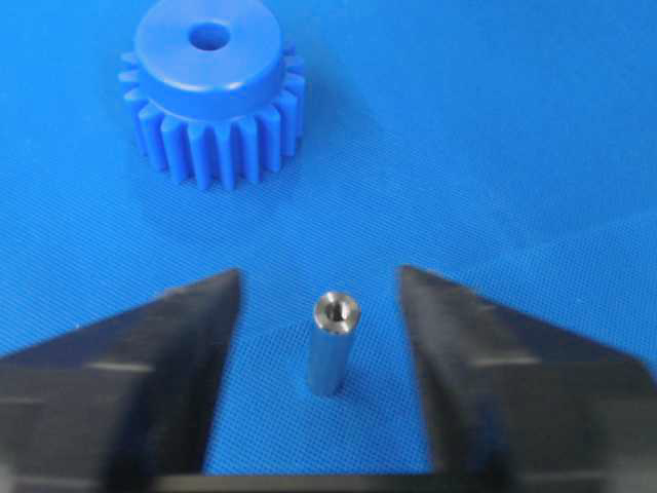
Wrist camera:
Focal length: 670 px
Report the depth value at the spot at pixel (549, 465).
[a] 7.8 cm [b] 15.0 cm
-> [a] 7.8 cm
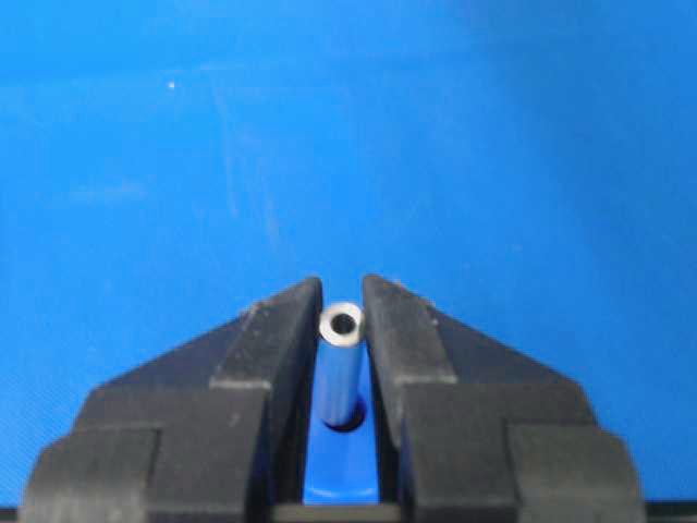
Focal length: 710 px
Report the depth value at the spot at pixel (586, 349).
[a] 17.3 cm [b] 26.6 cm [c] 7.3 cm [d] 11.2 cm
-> [b] 26.6 cm
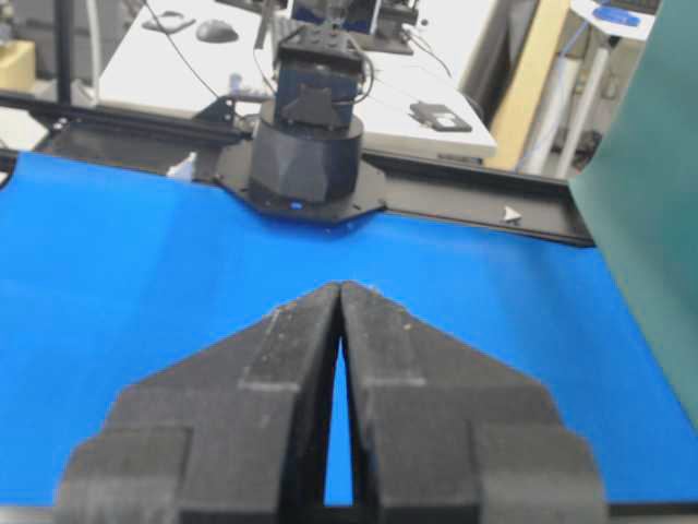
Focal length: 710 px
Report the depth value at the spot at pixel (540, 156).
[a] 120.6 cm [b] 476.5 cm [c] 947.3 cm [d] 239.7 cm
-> [d] 239.7 cm
